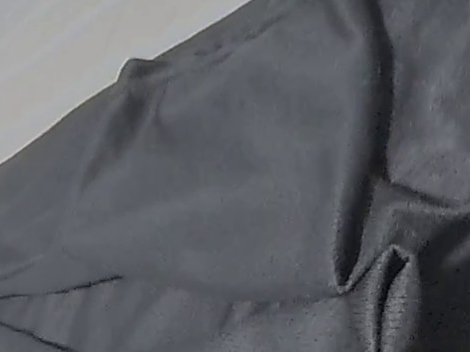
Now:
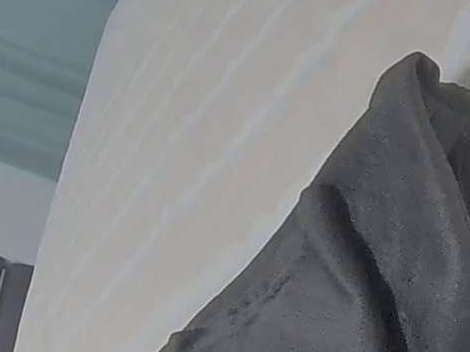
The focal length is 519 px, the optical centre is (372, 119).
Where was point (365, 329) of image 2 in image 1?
[358, 67]
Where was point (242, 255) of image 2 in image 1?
[223, 8]
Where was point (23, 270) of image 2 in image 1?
out of view
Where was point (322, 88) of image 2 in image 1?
out of view
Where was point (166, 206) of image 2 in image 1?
out of view
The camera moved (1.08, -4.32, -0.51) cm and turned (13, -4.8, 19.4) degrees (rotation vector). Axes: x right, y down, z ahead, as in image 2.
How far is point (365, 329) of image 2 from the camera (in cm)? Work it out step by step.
Same point in image 1: (358, 67)
Lens distortion: too large to triangulate
Depth ≈ 14.4 cm
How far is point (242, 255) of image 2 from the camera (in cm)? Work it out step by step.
Same point in image 1: (223, 8)
Lens distortion: too large to triangulate
Depth ≈ 25.5 cm
